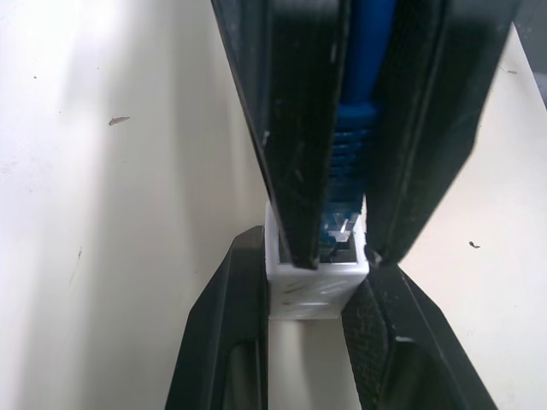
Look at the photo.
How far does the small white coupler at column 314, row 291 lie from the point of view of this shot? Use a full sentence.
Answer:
The small white coupler at column 314, row 291 appears at a camera distance of 2.9 inches.
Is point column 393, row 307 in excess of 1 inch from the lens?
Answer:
Yes.
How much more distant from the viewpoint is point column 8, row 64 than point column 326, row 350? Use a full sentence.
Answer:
From the camera, point column 8, row 64 is more distant than point column 326, row 350 by 1.2 inches.
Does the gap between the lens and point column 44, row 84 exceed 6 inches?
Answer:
No.
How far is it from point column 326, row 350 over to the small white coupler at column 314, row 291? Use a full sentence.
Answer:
From point column 326, row 350 to the small white coupler at column 314, row 291 it is 0.9 inches.
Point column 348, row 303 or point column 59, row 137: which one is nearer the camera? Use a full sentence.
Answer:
Between point column 348, row 303 and point column 59, row 137, the one that comes first in depth is point column 348, row 303.
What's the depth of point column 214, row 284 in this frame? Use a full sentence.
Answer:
The range from the camera to point column 214, row 284 is 2.7 inches.
